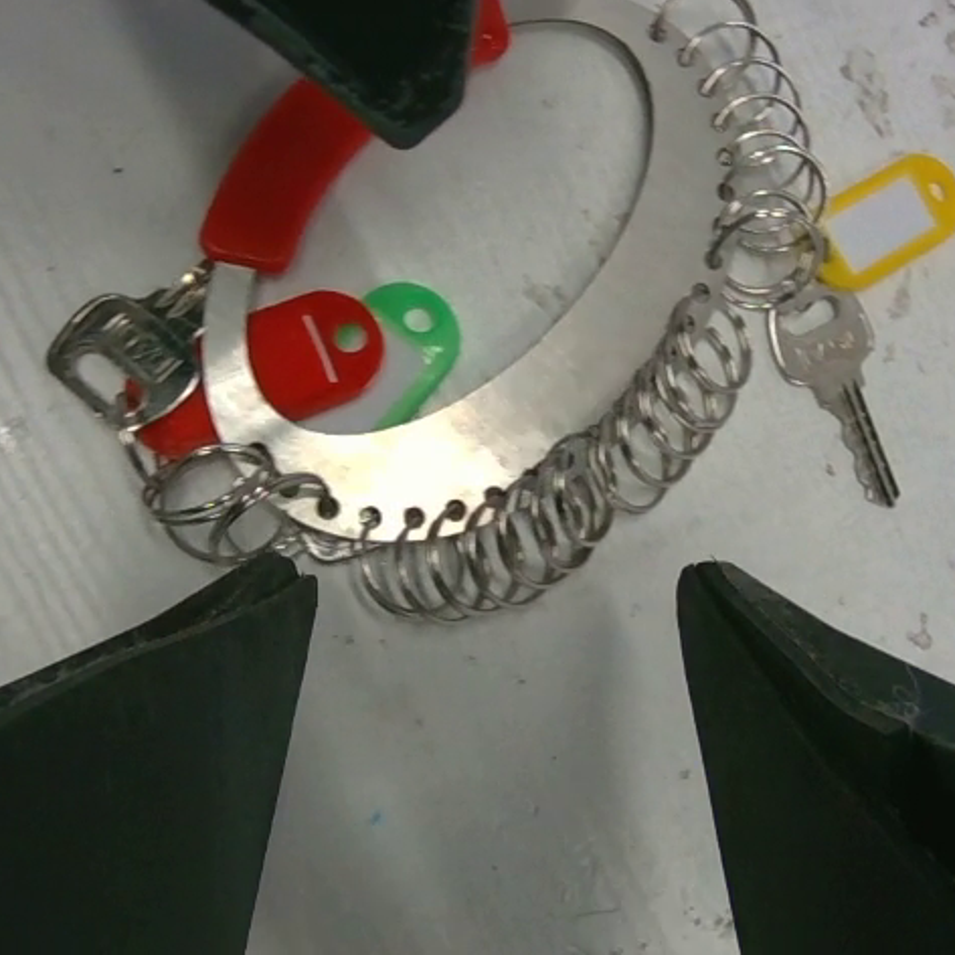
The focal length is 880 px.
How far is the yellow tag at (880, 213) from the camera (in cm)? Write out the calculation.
Physical size: about 2.2 cm
Edges: (862, 182), (908, 261)
Size in the image = sqrt((908 - 862)^2 + (261 - 182)^2) = 91 px
Depth = focal length * physical size / size in the image = 880 * 2.2 / 91 = 21.3 cm
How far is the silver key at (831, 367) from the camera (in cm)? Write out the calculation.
Physical size: about 5.2 cm
Edges: (803, 292), (883, 505)
Size in the image = sqrt((883 - 803)^2 + (505 - 292)^2) = 228 px
Depth = focal length * physical size / size in the image = 880 * 5.2 / 228 = 20.1 cm
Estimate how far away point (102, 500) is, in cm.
15.8
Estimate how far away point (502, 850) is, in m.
0.172
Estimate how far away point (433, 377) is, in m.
0.175
